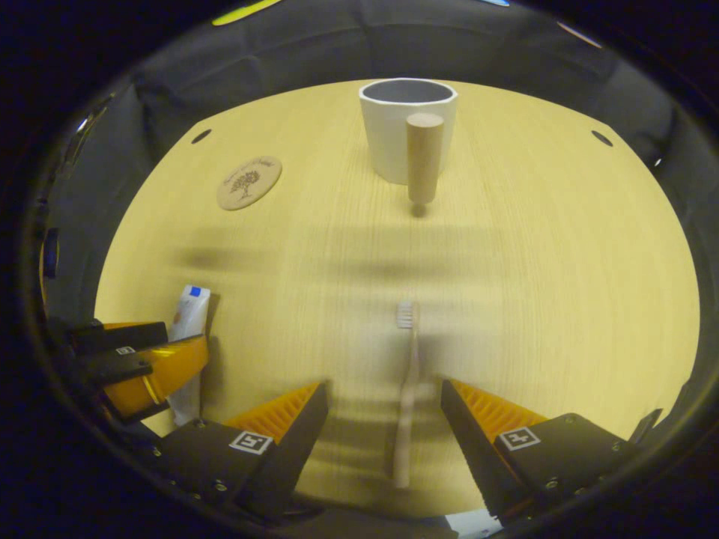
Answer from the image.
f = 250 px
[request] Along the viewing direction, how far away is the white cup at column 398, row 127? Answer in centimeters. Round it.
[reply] roughly 15 cm
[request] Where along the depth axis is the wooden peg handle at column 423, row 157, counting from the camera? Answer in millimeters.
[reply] roughly 131 mm
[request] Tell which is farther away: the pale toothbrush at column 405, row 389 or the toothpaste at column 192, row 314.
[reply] the toothpaste
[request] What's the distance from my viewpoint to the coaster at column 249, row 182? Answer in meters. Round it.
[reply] roughly 0.25 m
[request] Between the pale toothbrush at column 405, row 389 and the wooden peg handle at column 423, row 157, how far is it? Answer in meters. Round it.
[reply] roughly 0.18 m
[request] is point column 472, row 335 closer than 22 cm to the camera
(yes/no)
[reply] yes
